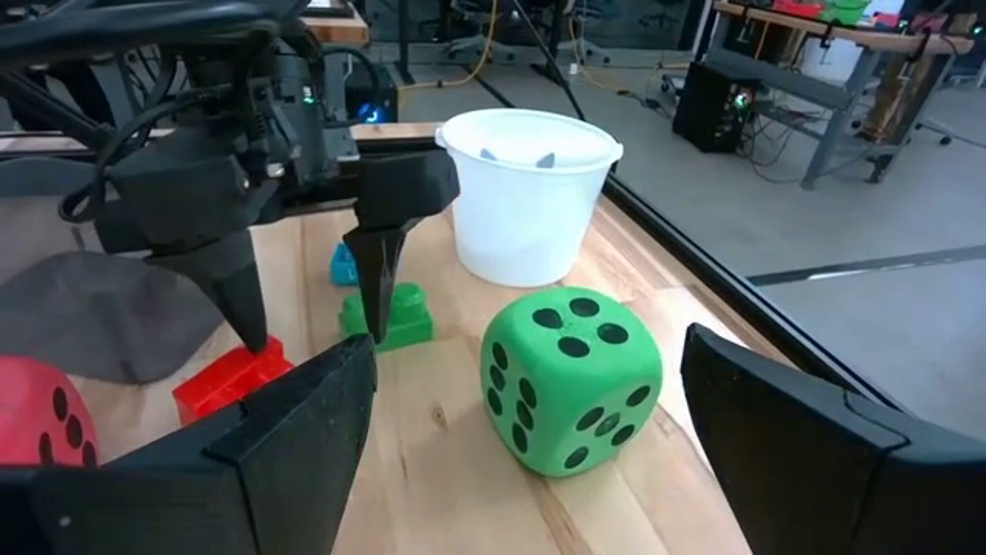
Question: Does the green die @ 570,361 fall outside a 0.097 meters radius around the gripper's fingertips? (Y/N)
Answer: Y.

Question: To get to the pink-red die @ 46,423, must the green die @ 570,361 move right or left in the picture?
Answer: left

